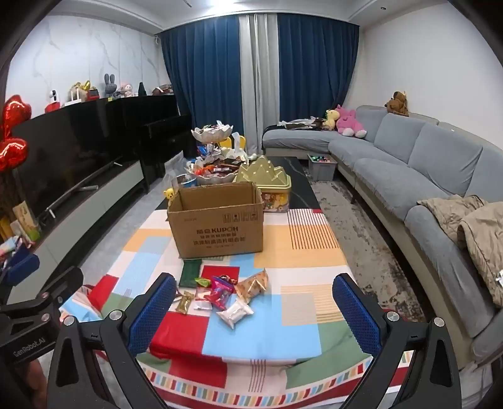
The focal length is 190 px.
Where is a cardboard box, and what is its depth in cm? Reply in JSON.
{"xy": [219, 219], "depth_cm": 44.6}
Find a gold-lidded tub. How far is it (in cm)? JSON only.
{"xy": [273, 182], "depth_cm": 64.7}
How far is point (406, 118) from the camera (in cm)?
129.6
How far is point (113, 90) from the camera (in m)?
1.322
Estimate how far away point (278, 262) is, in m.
0.493
